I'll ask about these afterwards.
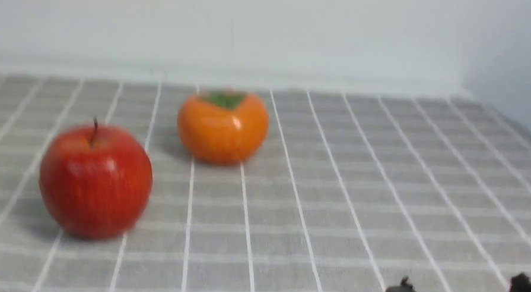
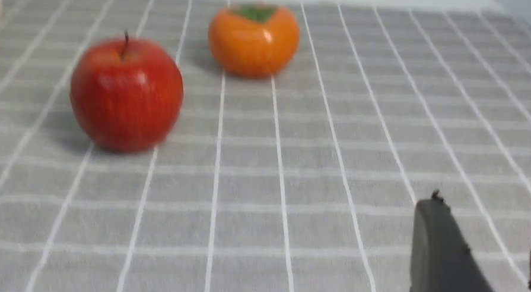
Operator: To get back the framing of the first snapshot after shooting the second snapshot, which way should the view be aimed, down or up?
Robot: up
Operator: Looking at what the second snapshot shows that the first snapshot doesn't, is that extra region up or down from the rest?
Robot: down
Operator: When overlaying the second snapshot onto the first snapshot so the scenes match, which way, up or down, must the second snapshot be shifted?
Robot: down
